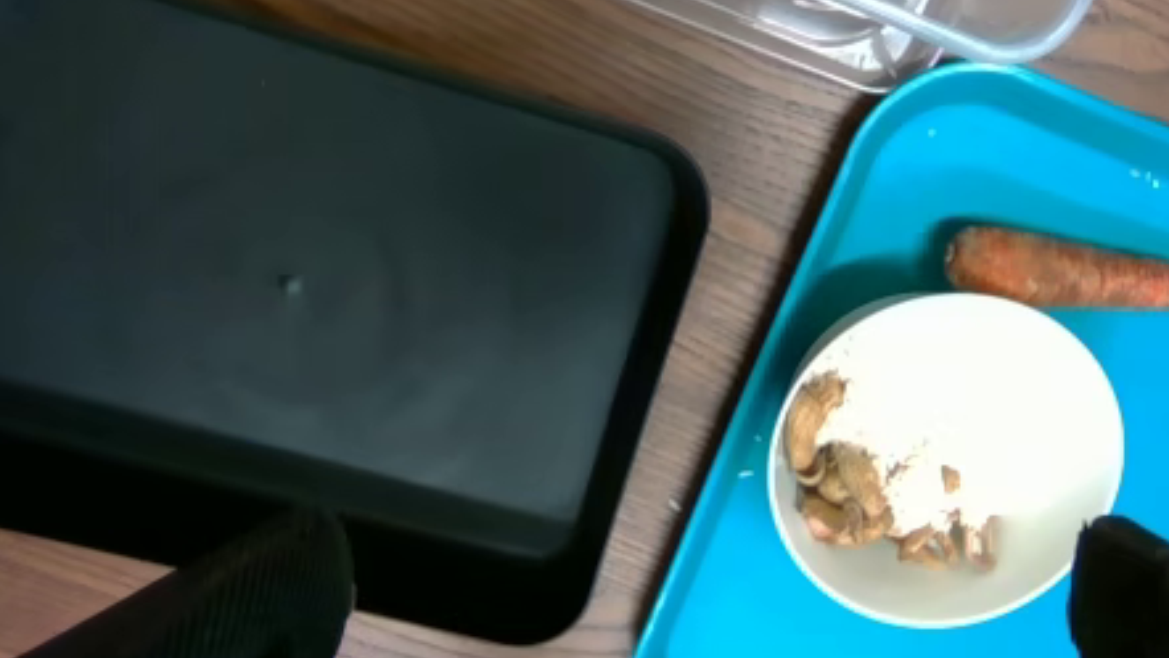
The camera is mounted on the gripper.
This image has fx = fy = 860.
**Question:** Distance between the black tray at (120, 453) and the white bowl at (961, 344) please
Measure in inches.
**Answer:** ~12.3 in

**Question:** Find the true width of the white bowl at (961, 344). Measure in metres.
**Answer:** ~0.119 m

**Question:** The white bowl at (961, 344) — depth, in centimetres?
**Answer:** ~30.6 cm

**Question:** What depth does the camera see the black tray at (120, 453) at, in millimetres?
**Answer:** ~319 mm

